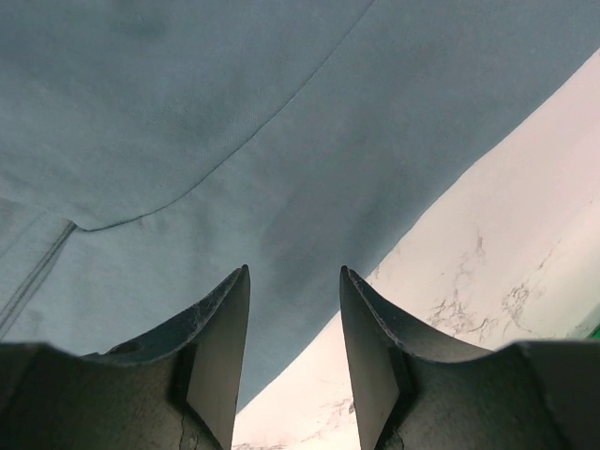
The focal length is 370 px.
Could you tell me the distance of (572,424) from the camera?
0.097 feet

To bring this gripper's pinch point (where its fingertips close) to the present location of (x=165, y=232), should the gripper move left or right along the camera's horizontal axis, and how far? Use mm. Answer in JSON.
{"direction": "left", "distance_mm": 60}

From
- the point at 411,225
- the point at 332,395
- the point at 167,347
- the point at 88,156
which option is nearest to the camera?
the point at 167,347

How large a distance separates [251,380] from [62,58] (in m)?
0.182

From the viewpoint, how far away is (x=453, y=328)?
8.91 inches

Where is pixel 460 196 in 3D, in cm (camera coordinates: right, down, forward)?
(8.5, -1.5, 19.1)

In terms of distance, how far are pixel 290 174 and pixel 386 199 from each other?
5.1cm

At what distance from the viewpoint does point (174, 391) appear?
60mm

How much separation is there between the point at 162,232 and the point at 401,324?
0.121m

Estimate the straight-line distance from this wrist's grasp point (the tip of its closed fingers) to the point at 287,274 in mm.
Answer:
41

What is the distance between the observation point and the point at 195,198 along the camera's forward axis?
0.166 m

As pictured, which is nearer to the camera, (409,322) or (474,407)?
(474,407)

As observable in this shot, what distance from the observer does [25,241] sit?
16.0 cm

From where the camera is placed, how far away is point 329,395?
0.752 feet

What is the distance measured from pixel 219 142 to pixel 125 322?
10.3 centimetres

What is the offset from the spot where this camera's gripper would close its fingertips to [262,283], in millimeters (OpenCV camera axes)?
(-16, 9, 40)

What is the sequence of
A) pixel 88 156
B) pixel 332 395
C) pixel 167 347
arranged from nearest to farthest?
1. pixel 167 347
2. pixel 88 156
3. pixel 332 395

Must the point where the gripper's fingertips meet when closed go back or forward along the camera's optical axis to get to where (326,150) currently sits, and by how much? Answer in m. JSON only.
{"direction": "forward", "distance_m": 0.020}

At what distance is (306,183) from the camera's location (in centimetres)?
17.3

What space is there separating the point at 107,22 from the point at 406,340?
0.488ft

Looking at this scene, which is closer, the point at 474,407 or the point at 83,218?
the point at 474,407

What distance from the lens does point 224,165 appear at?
0.163 meters

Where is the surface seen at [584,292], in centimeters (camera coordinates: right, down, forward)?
(18.6, 4.3, 23.5)

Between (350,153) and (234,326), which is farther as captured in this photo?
(350,153)

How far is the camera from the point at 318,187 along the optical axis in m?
0.175

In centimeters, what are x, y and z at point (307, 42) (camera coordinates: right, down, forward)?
(0.4, -7.5, 15.0)

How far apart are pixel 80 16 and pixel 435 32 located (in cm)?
14.2
